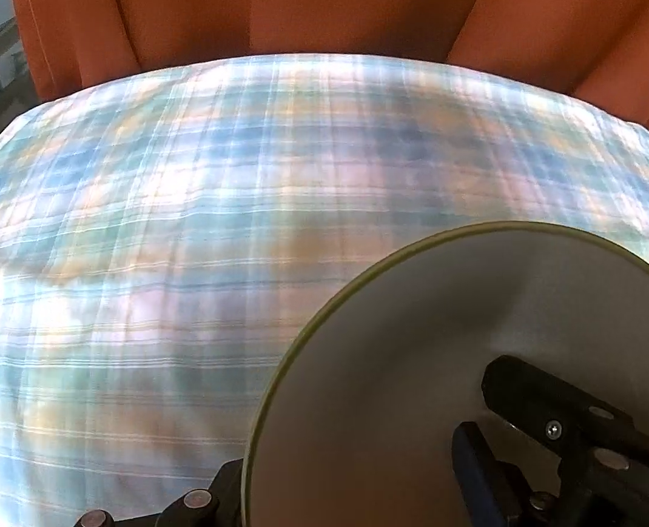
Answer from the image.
- Find the depth of the spot at x=623, y=167. [centimeters] Don't use digits.
- Forty centimetres
- Tell me the distance between the camera and the spot at x=147, y=452. [centimeters] Don't use digits.
- Nineteen centimetres
- Could you tell me how far apart the bench at pixel x=136, y=282 and the spot at x=430, y=11 really are, in centimeters? Don't use digits.
- Forty-four centimetres
